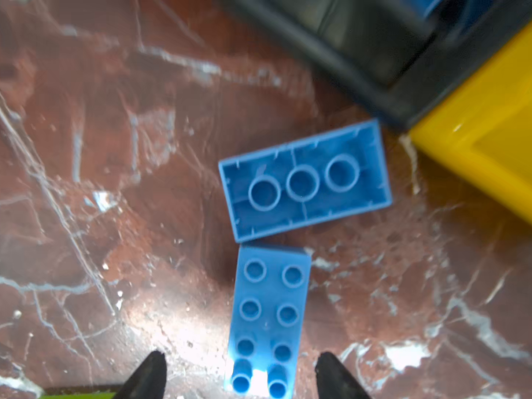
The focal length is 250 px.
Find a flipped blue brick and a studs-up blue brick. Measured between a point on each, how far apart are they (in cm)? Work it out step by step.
Flipped blue brick: pixel (305, 178), depth ≈ 10.3 cm
Studs-up blue brick: pixel (269, 320), depth ≈ 10.9 cm
Difference in the image plane ≈ 5.9 cm
Depth difference = 10.9 − 10.3 = 0.6 cm
Total distance = √(difference in the image plane² + depth difference²) = √(5.9² + 0.6²) = 5.9 cm
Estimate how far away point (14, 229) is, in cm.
13.3
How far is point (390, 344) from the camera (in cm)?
12.7
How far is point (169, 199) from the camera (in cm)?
12.7
